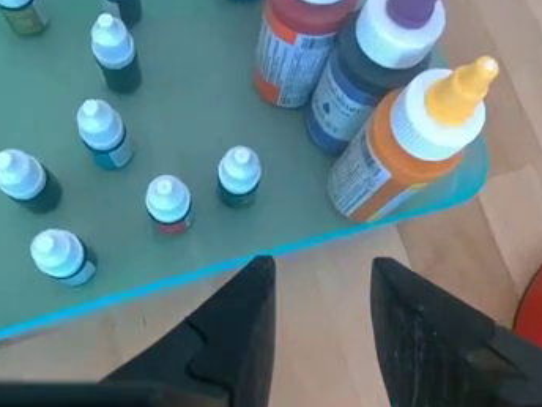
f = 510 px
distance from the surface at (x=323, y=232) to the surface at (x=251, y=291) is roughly 16.4 cm
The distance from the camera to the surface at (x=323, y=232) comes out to 24.6 cm.
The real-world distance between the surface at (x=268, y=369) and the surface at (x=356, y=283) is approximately 15.5 cm.
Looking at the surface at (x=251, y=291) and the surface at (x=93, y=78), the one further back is the surface at (x=93, y=78).
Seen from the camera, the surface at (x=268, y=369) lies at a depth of 9.4 cm.
